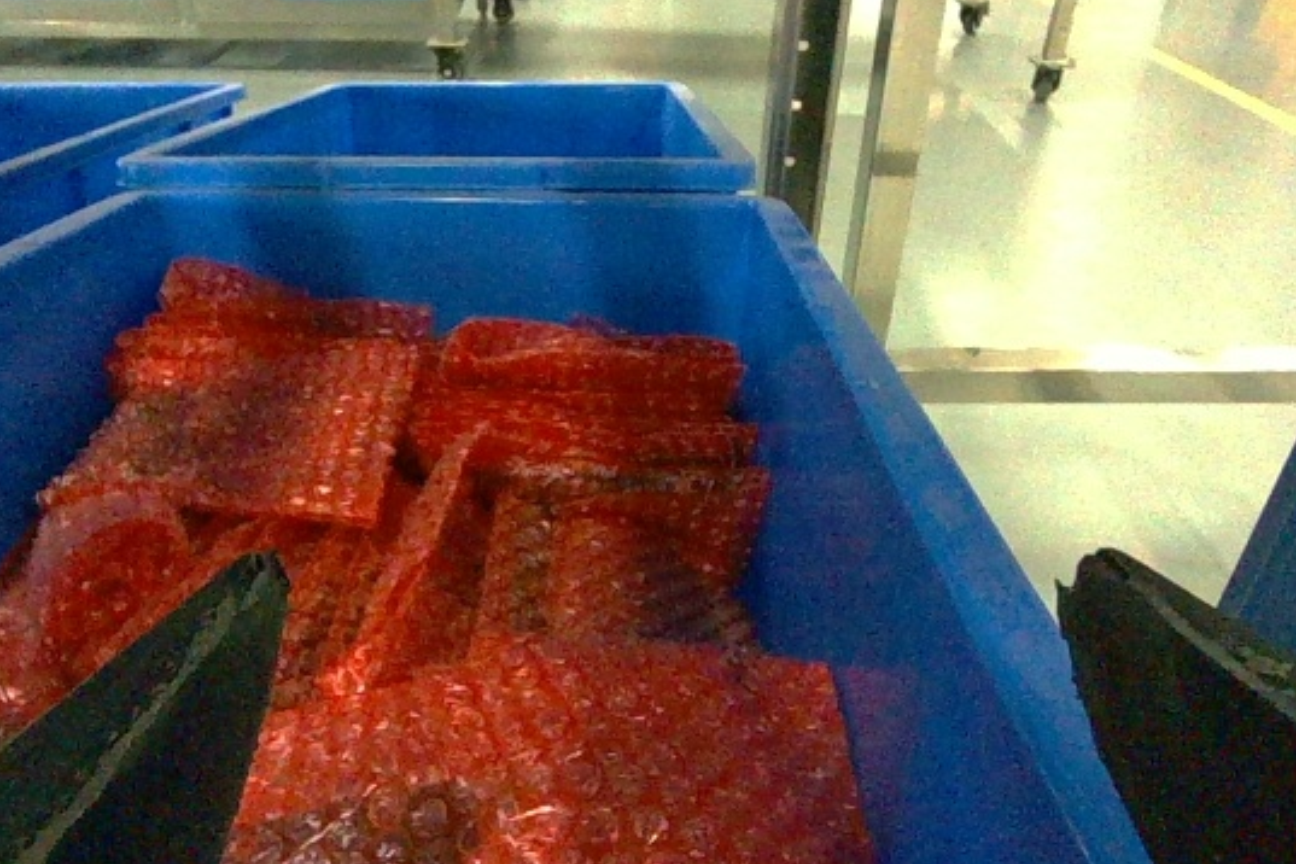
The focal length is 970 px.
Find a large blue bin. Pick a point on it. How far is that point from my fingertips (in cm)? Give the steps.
Where the fingertips would meet: at (669, 577), depth ≈ 10.1 cm
Large blue bin: at (433, 136), depth ≈ 95.0 cm
Ahead = object depth - fingertip depth = 95.0 - 10.1 = 84.9 cm
Right of the fingertips ≈ -15.6 cm
Down from the fingertips ≈ -24.1 cm
Distance = sqrt(ahead^2 + right^2 + down^2) = sqrt(84.9^2 + (-15.6)^2 + (-24.1)^2) = 89.6 cm
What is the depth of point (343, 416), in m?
0.403
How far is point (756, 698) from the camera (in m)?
0.267
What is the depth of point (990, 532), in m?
0.211
